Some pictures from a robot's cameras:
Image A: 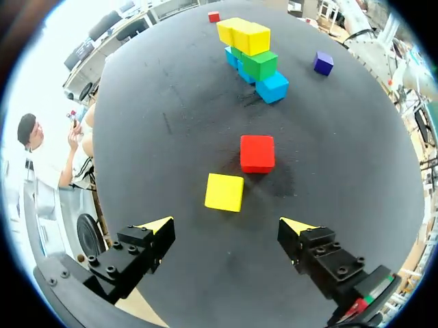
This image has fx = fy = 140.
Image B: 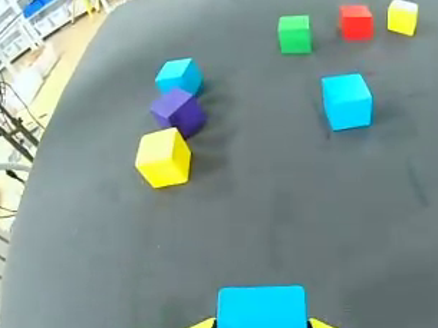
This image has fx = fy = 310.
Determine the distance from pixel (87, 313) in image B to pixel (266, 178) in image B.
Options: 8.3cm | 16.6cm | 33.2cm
16.6cm
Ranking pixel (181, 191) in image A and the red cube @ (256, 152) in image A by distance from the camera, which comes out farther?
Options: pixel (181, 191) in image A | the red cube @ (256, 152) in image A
pixel (181, 191) in image A
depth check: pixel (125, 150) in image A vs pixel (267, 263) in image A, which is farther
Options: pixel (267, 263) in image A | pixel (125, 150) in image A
pixel (125, 150) in image A
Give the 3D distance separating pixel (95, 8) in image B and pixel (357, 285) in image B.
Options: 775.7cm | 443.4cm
443.4cm
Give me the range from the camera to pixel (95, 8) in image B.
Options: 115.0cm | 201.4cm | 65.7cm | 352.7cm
352.7cm
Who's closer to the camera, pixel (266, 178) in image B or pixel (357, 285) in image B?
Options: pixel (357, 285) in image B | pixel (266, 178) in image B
pixel (357, 285) in image B
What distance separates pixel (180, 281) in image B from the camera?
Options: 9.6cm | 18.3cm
18.3cm
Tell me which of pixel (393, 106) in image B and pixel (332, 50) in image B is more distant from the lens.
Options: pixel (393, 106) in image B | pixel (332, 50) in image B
pixel (332, 50) in image B
